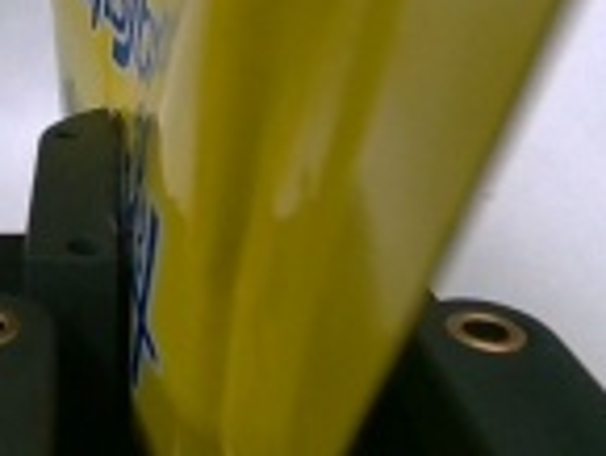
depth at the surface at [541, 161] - 23 cm.
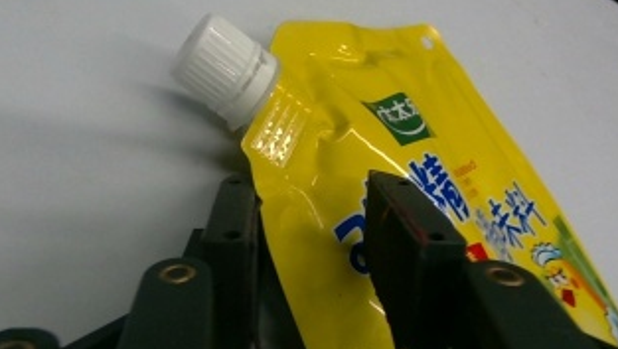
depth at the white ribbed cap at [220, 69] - 9 cm.
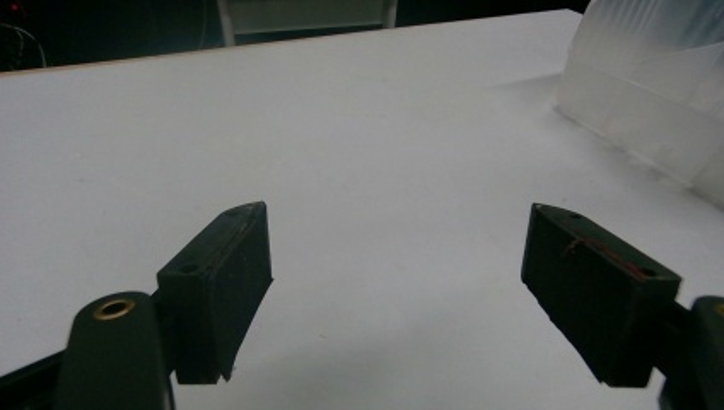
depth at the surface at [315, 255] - 20 cm.
